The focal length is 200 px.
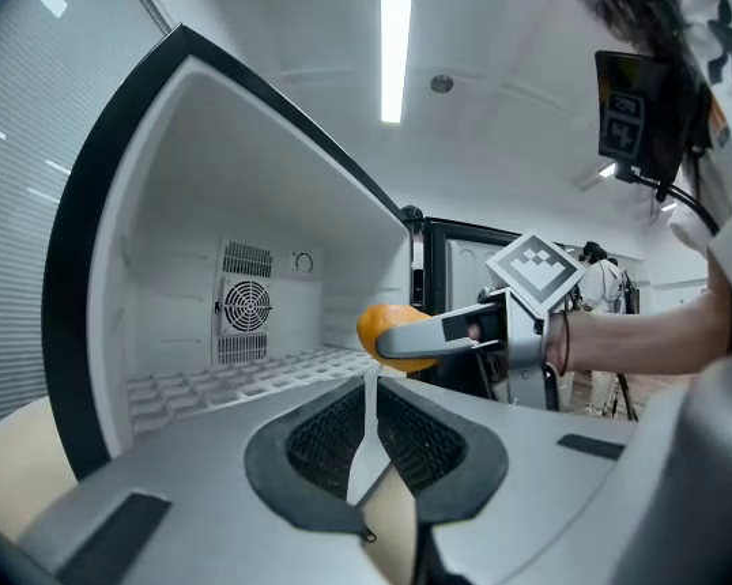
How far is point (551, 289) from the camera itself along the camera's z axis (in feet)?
0.44

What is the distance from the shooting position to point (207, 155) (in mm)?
130

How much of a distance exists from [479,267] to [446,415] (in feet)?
1.18

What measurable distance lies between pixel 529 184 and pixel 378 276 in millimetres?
3769

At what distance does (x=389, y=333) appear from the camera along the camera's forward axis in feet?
0.56

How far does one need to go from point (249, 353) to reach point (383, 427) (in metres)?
0.28

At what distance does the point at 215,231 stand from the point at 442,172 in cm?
310.4

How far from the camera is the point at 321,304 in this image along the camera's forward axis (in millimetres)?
441

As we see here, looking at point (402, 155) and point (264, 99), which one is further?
point (402, 155)

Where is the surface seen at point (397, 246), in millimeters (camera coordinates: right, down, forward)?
(59, -83, 365)

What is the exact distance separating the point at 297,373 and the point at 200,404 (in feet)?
0.43

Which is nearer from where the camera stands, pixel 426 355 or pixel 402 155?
pixel 426 355

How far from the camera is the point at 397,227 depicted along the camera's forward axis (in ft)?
1.10

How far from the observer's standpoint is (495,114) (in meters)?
1.85

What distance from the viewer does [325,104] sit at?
1.94 metres

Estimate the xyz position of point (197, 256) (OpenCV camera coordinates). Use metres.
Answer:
(-0.231, -0.045, 0.234)

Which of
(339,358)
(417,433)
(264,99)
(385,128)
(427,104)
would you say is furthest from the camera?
(385,128)

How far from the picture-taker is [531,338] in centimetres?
13.0

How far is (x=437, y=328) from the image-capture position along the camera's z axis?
164 mm

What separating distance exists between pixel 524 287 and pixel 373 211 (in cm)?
20.8

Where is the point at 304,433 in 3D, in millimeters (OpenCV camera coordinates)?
(-22, 51, 66)

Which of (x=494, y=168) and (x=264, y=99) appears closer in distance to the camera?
(x=264, y=99)

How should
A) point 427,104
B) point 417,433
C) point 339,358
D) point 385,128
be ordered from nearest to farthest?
point 417,433, point 339,358, point 427,104, point 385,128
